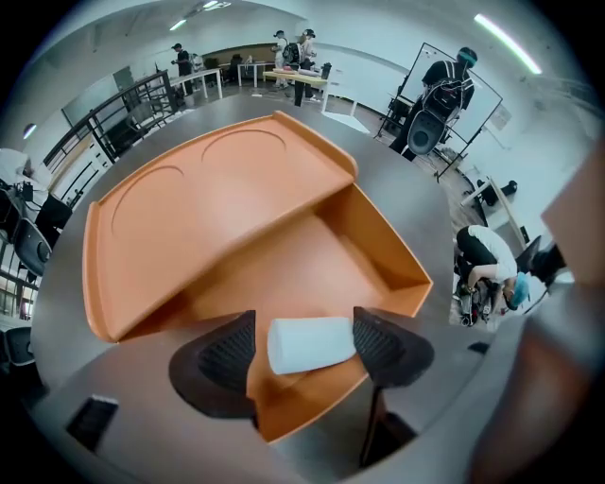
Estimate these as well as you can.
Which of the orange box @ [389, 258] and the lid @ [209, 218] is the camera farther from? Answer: orange box
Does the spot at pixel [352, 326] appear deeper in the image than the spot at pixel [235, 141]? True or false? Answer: False
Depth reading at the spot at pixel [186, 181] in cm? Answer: 9.9
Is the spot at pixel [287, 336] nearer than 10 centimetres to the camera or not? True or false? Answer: True
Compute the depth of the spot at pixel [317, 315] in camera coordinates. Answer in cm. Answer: 13.6
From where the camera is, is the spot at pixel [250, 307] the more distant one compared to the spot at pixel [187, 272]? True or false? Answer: True
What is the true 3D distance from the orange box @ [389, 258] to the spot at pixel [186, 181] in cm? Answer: 20.7
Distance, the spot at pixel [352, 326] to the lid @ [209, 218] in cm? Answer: 12.7
